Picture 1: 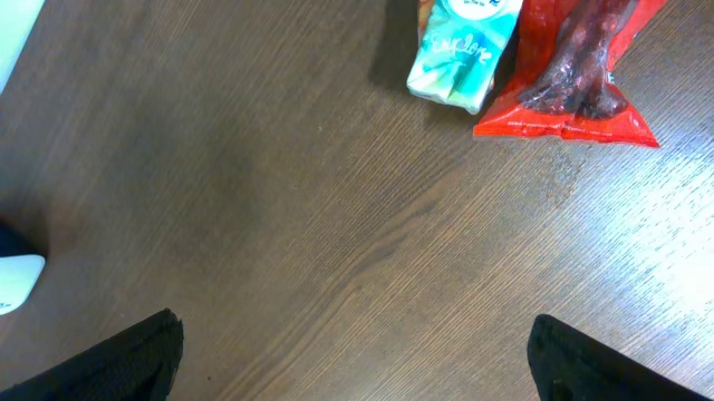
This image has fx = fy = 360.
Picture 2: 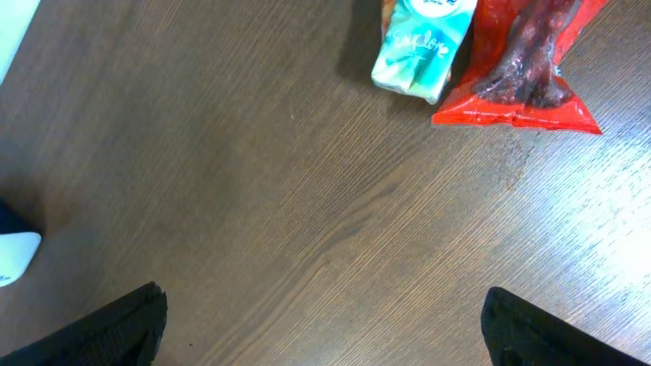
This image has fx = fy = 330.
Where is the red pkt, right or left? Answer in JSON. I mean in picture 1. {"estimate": "right"}
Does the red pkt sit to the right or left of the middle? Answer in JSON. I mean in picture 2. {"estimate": "right"}
